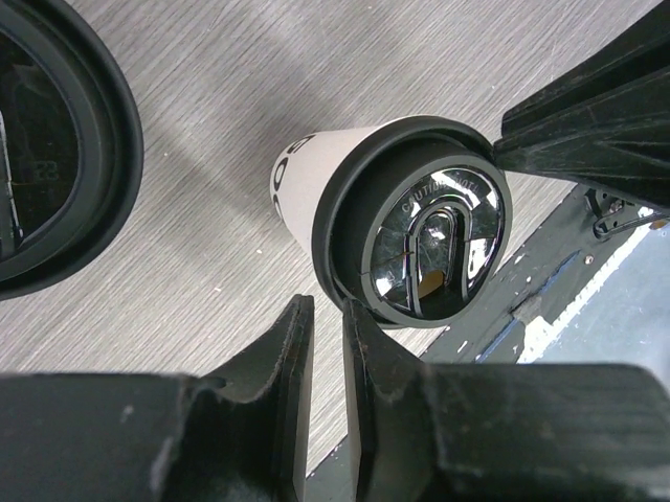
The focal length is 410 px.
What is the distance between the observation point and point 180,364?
10.24 inches

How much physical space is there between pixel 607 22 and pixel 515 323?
261 mm

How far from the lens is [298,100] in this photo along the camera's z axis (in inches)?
9.45

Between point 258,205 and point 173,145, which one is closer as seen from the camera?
point 173,145

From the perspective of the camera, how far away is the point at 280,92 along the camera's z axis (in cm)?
23.4

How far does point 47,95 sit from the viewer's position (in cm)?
9.5

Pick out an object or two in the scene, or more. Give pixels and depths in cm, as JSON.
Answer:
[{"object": "black lid", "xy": [424, 235], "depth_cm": 15.5}]

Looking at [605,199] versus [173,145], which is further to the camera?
[605,199]

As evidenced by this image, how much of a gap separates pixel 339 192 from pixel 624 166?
9.3 centimetres

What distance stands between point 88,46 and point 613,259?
0.478 meters

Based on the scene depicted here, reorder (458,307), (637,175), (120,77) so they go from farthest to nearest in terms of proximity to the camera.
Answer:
(458,307), (637,175), (120,77)

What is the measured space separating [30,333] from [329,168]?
188 millimetres

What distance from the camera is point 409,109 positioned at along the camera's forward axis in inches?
10.73

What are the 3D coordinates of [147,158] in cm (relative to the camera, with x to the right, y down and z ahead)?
(-10.0, -5.0, 21.6)

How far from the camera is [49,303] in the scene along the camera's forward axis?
218 millimetres

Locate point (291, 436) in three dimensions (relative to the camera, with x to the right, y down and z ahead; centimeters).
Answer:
(-0.8, 3.3, 7.3)

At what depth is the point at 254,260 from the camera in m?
0.260

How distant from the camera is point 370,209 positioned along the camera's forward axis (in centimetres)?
13.9
